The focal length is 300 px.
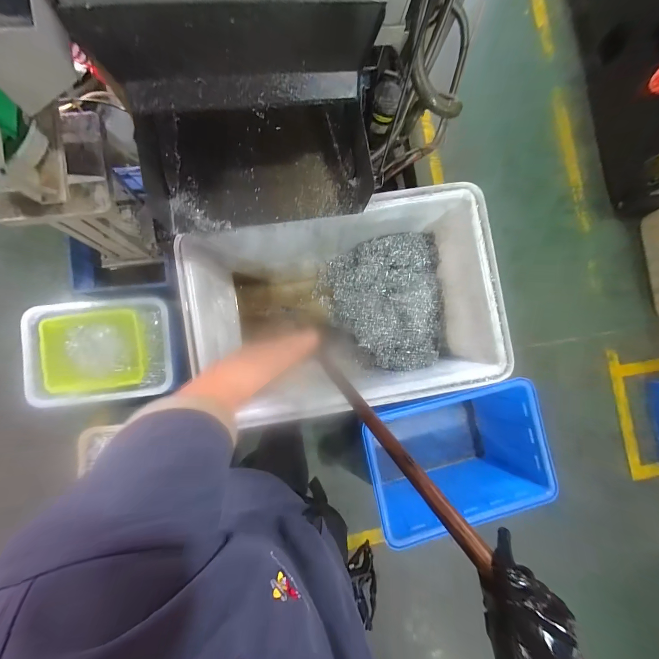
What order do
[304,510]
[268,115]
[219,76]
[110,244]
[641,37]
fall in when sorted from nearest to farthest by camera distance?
[304,510]
[219,76]
[268,115]
[110,244]
[641,37]

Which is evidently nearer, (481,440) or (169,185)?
(169,185)

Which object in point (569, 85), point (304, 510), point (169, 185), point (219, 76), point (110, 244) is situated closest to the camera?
point (304, 510)

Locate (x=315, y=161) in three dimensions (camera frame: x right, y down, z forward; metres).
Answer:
(-0.045, -0.532, 0.942)

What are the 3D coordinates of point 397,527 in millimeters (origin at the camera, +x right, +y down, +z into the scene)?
(235, 687, 1027)

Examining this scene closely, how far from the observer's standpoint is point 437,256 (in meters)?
1.25

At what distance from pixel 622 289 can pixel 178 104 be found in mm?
2027

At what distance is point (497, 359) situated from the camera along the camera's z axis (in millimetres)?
997

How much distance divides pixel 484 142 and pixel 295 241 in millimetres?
1686

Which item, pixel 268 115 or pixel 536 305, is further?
pixel 536 305

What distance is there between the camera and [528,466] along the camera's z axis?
3.777ft

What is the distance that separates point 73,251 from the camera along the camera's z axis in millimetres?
1120

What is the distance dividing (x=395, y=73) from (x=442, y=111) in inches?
11.04

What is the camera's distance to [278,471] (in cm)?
60.8

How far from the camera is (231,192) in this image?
2.939 ft

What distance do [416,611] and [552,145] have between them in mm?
2423

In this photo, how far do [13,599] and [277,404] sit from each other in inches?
39.20

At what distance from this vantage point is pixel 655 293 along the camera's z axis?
1.53 metres

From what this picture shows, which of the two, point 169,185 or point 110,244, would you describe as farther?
point 110,244

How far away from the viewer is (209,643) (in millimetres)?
151

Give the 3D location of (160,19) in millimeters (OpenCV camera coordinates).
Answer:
(-315, -576, 551)

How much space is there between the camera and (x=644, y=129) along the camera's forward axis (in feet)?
4.36

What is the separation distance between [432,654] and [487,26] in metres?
3.50
